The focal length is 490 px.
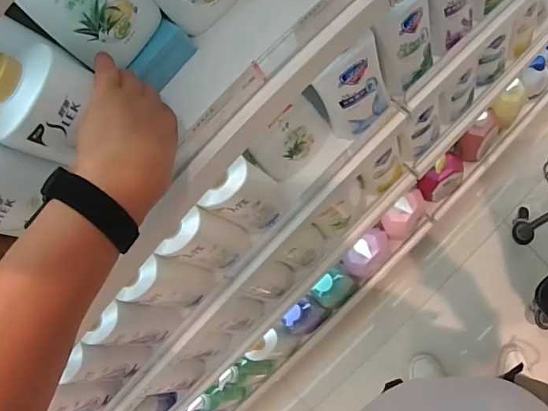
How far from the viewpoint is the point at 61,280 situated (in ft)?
0.903

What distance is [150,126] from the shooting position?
14.08 inches

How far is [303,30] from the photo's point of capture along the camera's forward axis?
1.445 feet

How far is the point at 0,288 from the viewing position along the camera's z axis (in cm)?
26.4

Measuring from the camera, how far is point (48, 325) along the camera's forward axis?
268mm

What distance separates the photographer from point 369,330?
139.1 centimetres

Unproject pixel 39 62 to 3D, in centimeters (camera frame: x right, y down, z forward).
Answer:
(-17.3, -11.3, 32.4)

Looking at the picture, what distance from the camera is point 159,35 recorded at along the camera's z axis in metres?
0.463

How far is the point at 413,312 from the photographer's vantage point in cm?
130.5

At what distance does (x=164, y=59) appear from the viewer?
47.0 centimetres

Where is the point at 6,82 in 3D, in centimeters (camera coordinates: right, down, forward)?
(-18.9, -9.5, 30.4)
